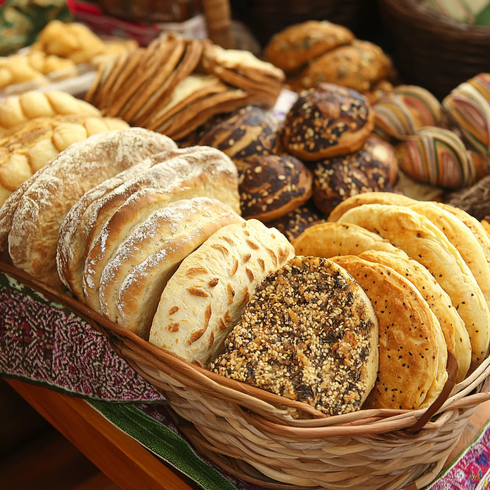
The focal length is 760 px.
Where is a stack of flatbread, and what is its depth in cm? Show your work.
Location: (181, 83)
Endpoints: (88, 91), (283, 78)
Apparent span = sqrt((283 - 88)**2 + (91 - 78)**2) = 195 px
Real span ~ 24.3 cm
Depth = focal length * real span / apparent span = 760 * 24.3 / 195 = 94.7 cm
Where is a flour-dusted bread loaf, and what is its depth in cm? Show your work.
Location: (150, 199)
Endpoints: (85, 253), (224, 154)
Apparent span = sqrt((224 - 85)**2 + (253 - 154)**2) = 171 px
Real span ~ 14.2 cm
Depth = focal length * real span / apparent span = 760 * 14.2 / 171 = 63.1 cm
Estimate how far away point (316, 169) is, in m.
0.903
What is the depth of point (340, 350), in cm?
57.4
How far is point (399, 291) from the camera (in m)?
0.581
